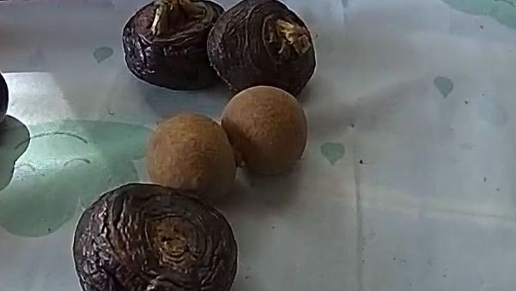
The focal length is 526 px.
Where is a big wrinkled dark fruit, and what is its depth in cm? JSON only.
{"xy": [157, 257], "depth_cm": 11.3}
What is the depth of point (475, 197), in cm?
14.1
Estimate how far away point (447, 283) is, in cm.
12.7
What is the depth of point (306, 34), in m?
0.154
